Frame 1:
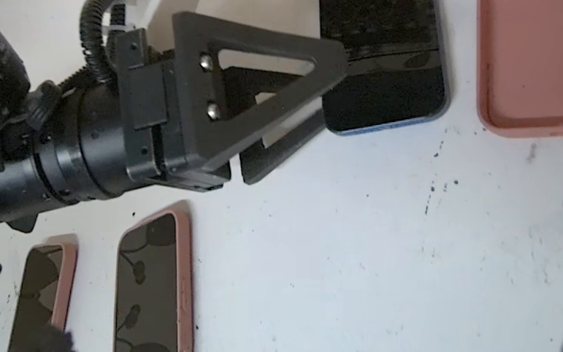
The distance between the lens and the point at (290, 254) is 30cm.
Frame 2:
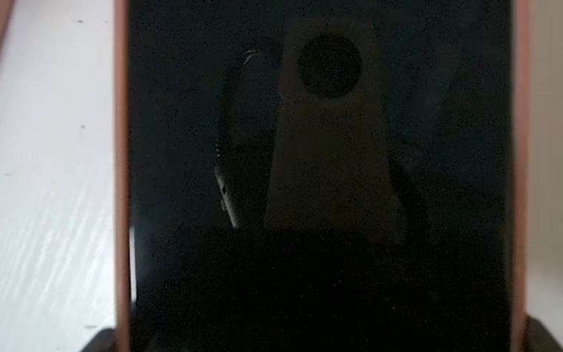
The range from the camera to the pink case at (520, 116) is 8cm.
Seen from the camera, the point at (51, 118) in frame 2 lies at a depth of 18cm.
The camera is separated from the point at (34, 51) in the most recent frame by 18cm.
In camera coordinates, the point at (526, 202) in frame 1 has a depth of 22cm.
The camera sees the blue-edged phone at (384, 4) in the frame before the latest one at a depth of 27cm.
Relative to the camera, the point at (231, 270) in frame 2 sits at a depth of 9cm.
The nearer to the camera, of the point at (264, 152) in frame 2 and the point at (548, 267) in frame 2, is the point at (264, 152) in frame 2.
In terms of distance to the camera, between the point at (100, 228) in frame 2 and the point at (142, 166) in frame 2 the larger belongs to the point at (100, 228) in frame 2.
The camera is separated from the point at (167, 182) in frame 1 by 23cm.
